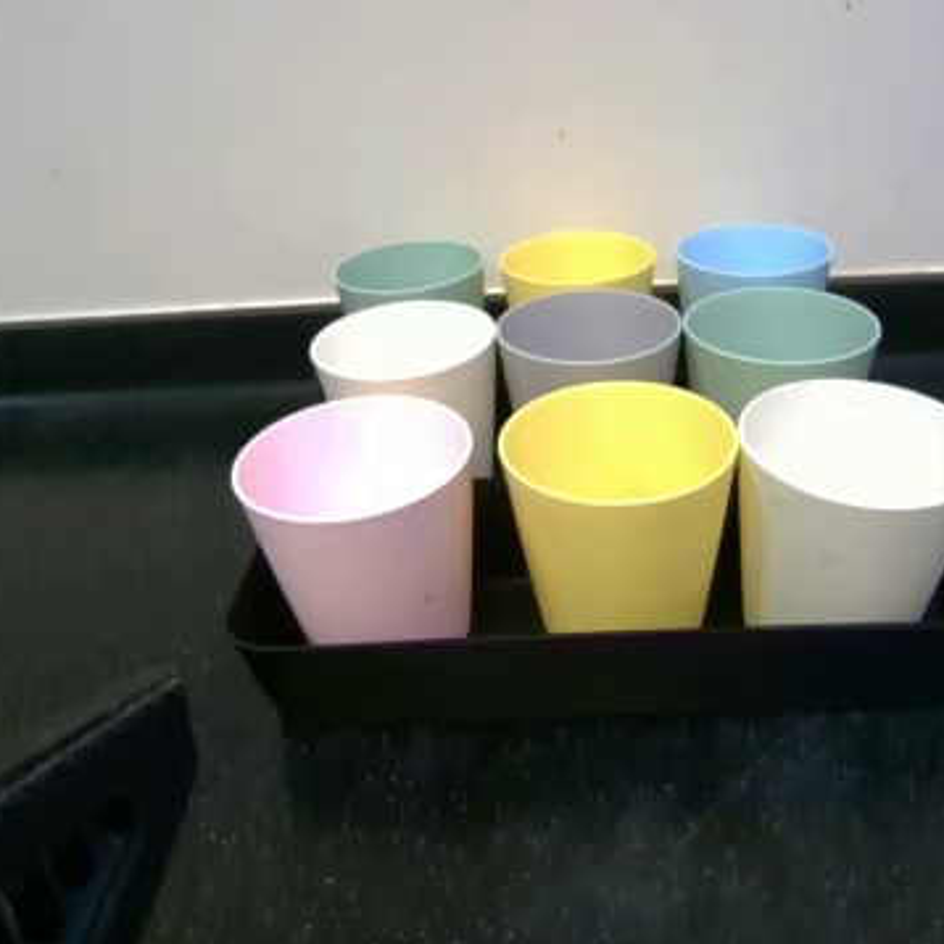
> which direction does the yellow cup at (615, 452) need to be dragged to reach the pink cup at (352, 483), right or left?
left
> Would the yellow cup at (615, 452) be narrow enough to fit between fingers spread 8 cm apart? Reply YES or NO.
YES
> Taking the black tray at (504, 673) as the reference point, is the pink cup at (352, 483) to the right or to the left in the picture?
left
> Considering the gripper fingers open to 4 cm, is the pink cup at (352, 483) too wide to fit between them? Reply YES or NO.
YES
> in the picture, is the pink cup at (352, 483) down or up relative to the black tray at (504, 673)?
up
